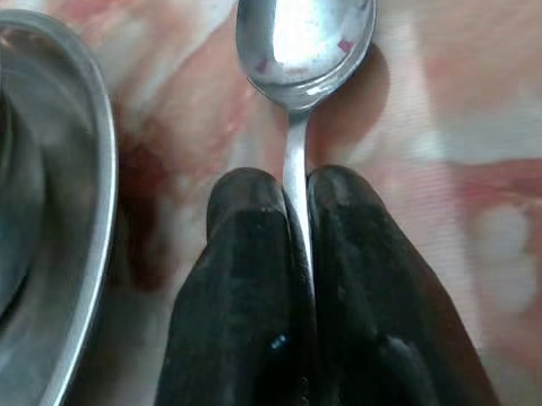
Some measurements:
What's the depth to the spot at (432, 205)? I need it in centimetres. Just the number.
11.0
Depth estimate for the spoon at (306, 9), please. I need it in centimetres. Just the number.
12.4
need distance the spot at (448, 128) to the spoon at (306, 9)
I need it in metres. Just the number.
0.050
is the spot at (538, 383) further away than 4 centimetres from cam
yes
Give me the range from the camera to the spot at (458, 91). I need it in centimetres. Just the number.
12.0
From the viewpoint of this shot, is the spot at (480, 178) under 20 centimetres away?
yes
